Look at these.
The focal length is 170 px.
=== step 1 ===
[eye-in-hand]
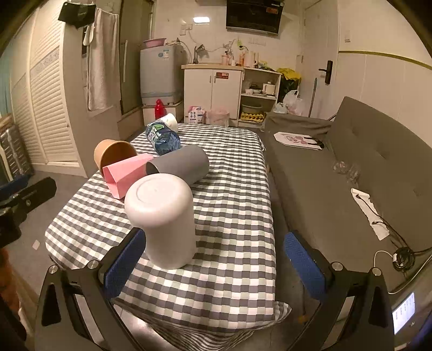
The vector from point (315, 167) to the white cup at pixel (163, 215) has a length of 91.0 cm.
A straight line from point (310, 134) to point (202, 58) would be 184.2 cm long.
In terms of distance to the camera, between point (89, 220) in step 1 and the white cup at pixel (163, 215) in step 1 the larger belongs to point (89, 220) in step 1.
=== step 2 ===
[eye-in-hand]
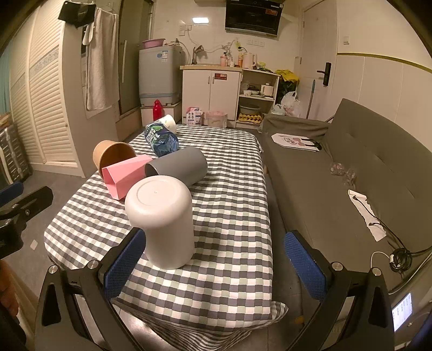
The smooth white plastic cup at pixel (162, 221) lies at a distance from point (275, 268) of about 67.3 cm.
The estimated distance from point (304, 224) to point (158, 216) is 56.0 cm.
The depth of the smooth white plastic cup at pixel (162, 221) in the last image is 13.4 cm.
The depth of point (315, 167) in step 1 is 80.6 cm.
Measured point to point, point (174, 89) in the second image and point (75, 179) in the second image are 153.2 cm apart.
